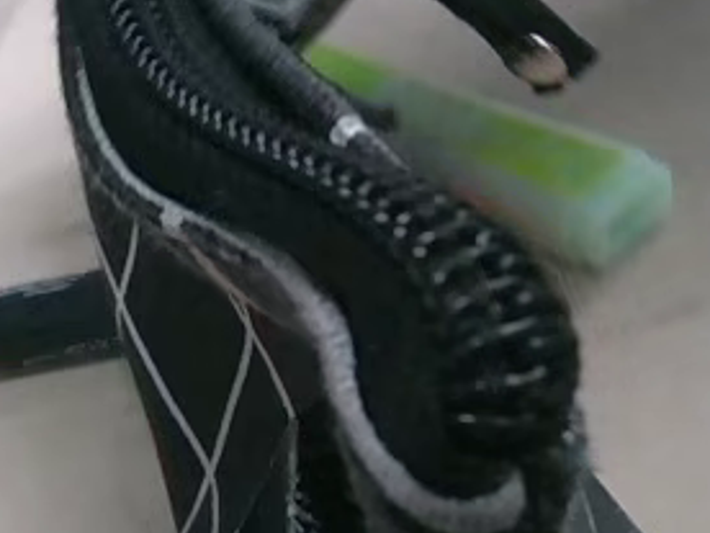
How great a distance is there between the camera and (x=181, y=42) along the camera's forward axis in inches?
3.16

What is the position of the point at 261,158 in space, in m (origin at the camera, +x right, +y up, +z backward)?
(-0.006, 0.007, -0.069)

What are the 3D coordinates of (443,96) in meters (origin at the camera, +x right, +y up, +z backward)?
(0.019, 0.036, -0.221)

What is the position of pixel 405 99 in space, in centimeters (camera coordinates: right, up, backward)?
(1.1, 3.6, -22.7)

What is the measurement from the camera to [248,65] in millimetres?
78

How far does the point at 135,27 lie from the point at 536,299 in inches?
1.67

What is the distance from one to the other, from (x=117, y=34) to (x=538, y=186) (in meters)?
0.122

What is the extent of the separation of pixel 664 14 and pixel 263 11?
175 millimetres

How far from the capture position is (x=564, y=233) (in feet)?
0.625

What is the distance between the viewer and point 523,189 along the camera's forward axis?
0.634 ft

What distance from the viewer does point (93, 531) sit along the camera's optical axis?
0.182 meters

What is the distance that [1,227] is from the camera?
277 millimetres

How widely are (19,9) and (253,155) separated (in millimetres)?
358

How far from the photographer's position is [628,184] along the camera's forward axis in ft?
0.611

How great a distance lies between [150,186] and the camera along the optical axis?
76mm

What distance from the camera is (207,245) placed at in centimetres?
7.2
